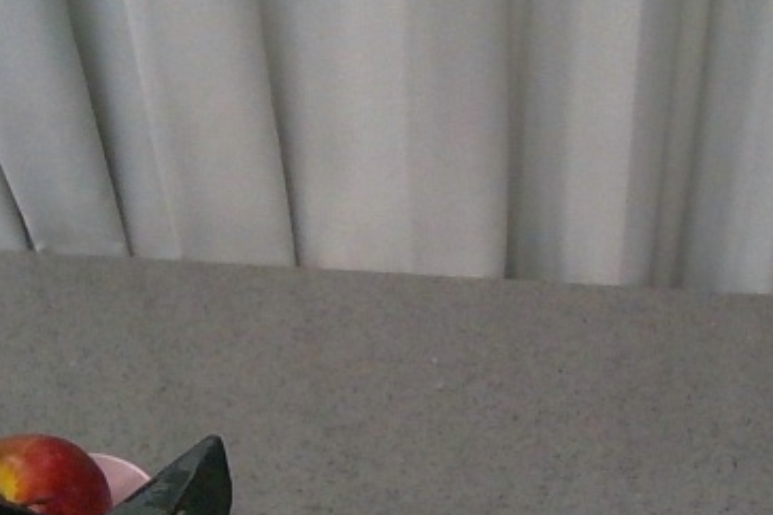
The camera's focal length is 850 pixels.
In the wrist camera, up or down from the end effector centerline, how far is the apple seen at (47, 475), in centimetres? Approximately 19.8 cm down.
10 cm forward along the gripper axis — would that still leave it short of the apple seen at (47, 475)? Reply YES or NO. YES
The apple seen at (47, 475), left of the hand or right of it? Left, I think.
